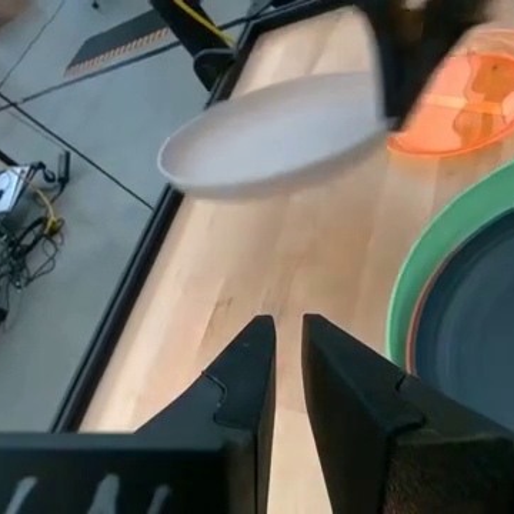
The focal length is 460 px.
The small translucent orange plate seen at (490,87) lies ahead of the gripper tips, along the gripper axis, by 35.5 cm.
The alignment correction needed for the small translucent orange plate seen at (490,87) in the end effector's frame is 21.6 cm right and 6.2 cm up.
